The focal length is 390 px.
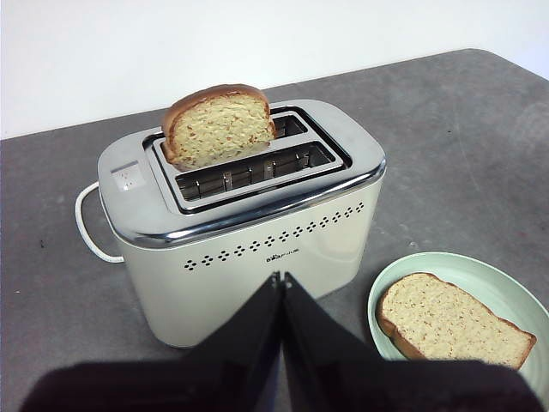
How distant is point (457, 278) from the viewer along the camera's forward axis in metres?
0.47

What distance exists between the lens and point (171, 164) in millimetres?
348

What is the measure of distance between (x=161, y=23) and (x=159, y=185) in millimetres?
455

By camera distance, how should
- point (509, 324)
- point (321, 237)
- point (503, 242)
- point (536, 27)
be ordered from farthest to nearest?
point (536, 27) → point (503, 242) → point (509, 324) → point (321, 237)

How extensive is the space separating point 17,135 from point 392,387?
2.585 feet

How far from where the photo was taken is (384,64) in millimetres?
924

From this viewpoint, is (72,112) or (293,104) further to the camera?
(72,112)

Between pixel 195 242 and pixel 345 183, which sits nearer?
pixel 195 242

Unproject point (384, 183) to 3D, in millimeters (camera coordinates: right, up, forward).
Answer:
(163, 36, 611)

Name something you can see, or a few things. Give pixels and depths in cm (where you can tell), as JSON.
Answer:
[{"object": "narrower dome-topped slice", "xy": [219, 128], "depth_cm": 35.5}, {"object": "plate", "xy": [485, 270], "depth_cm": 46.3}, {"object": "white cord", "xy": [81, 223]}]

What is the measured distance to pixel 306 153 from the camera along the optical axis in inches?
14.72

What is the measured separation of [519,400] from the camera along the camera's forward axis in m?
0.05

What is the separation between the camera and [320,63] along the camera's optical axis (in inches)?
33.53

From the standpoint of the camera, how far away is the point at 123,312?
1.449 ft

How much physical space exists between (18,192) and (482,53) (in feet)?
3.44

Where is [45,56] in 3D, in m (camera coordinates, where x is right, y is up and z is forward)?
(-0.366, 0.234, 0.609)

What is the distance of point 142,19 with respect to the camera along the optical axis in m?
0.64
